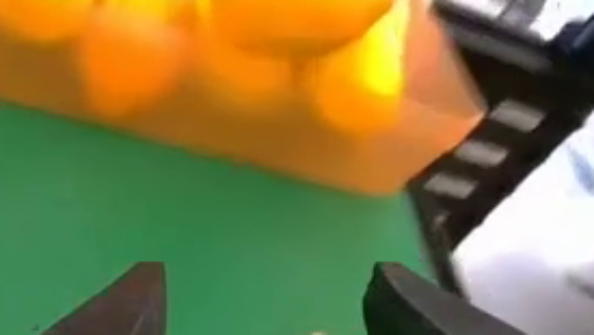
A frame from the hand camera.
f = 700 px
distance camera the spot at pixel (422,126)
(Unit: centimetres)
35.0 cm
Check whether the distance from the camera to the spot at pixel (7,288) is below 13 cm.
no
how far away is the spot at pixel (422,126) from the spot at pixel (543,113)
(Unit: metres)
0.293 m
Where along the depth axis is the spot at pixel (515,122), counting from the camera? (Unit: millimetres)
607 mm
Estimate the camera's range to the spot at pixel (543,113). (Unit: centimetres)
60.7 cm
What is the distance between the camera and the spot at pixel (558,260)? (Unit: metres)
2.028 m
